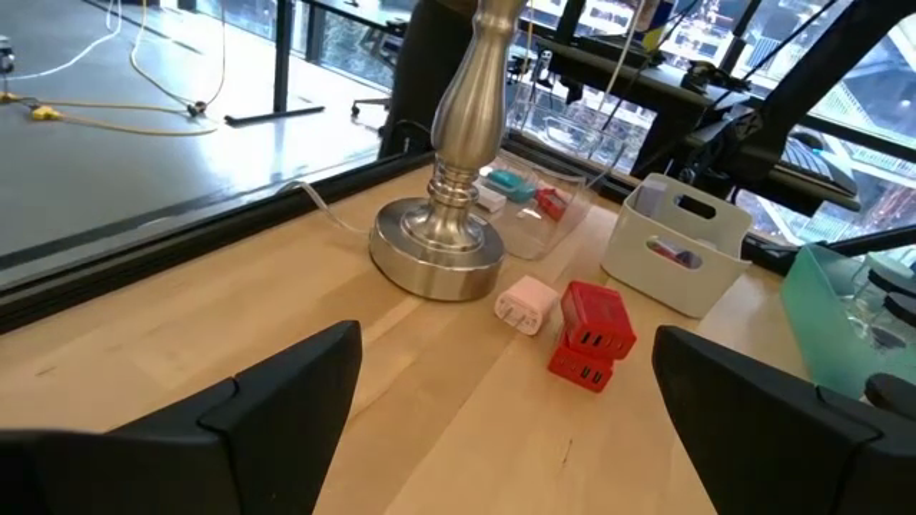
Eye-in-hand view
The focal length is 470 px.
### Approach-axis distance from fingertips to the red block located at x=603, y=336, please. Report lengths in cm. Use a full sentence.
In the gripper's forward direction, the gap from the tips to the red block located at x=603, y=336 measures 20.7 centimeters.

### You're trying to reach the red block located at x=603, y=336. Move left or right? Use a full sentence.
To center on the red block located at x=603, y=336, the arm must translate right.

### Does the direction the gripper faces take it within 5 centimeters of the pink charger? Write 1 for yes and 0 for no.
0

